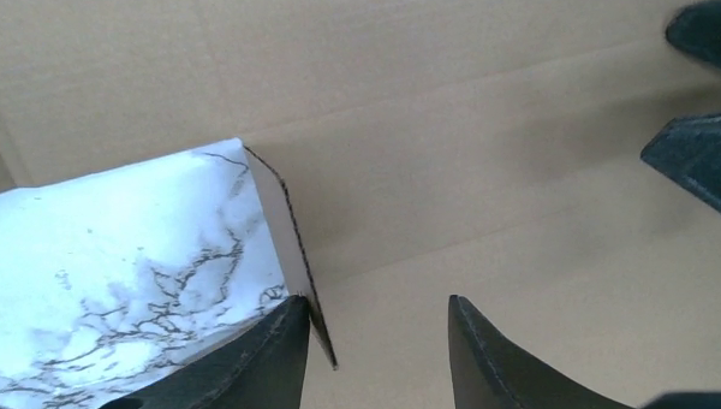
What distance separates point [668, 77] from the camera?
(a) 385 millimeters (b) 202 millimeters (c) 106 millimeters (d) 56 millimeters
(b)
Check the photo: how much farther is point [438, 310] than point [339, 96]?
31 millimeters
Point [693, 332] — depth?
(a) 76 millimeters (b) 137 millimeters (c) 442 millimeters (d) 246 millimeters
(d)
Please compute the straight-line distance between point [668, 77] and point [438, 310].
(a) 132 millimeters (b) 67 millimeters (c) 259 millimeters (d) 507 millimeters
(a)
From the camera's point of view, is point [356, 325] or point [319, 49] farther away?
(a) point [319, 49] (b) point [356, 325]
(b)
depth from camera for point [368, 162]
(a) 1805 millimeters (b) 395 millimeters (c) 185 millimeters (d) 845 millimeters
(c)
Estimate how far point [339, 96] lies from point [319, 49] in the physical scene.
16 millimeters
